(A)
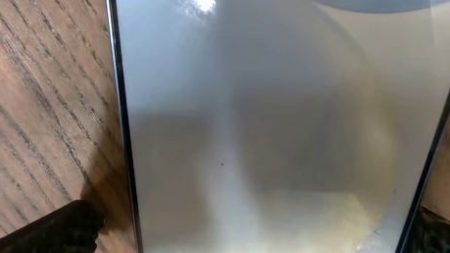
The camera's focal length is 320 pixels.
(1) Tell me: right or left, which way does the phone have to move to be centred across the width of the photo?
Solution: left
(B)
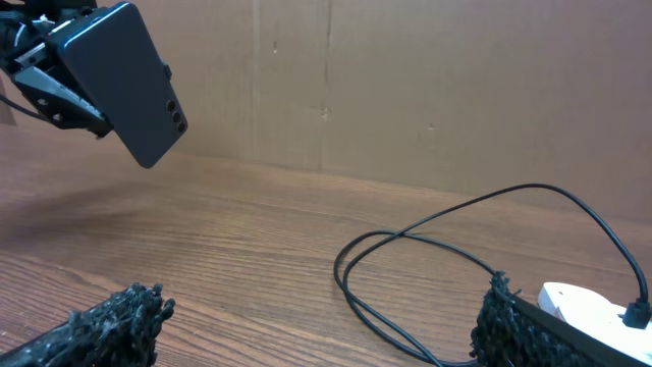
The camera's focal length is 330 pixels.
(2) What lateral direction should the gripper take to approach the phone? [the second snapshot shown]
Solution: left
